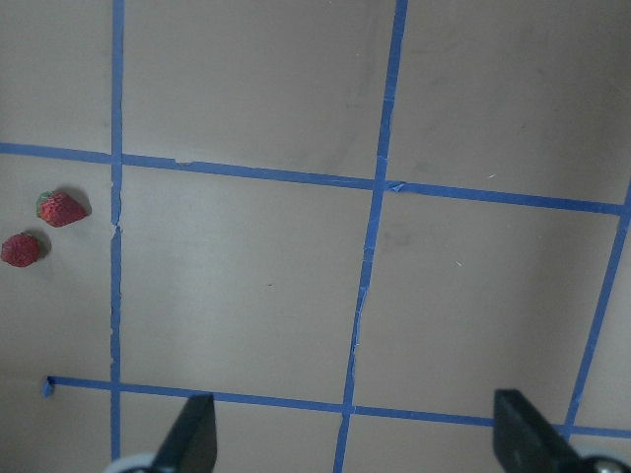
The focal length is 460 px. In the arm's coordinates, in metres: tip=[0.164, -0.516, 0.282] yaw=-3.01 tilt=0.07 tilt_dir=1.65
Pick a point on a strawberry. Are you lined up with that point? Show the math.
Strawberry: pixel (57, 209)
Spot straight below the gripper: (333, 247)
Gap right in the picture ~ -0.244 m
Gap up in the picture ~ 0.046 m
Picture right, in the arm's axes = (cos(yaw), sin(yaw)) = (cos(-3.01), sin(-3.01)) = (-0.991, -0.131)
Picture up, in the arm's axes = (-sin(yaw), cos(yaw)) = (0.131, -0.991)
Move = gap right * picture right + gap up * picture up = -0.244 * (-0.991, -0.131) + 0.046 * (0.131, -0.991) = (0.248, -0.014) m
New position = tip + move = (0.164, -0.516) + (0.248, -0.014) = (0.412, -0.530) m
Length of the move = sqrt(0.248**2 + (-0.014)**2) = 0.248 m
Lined up (within 0.02 m)? 0.248 >= 0.02, so no
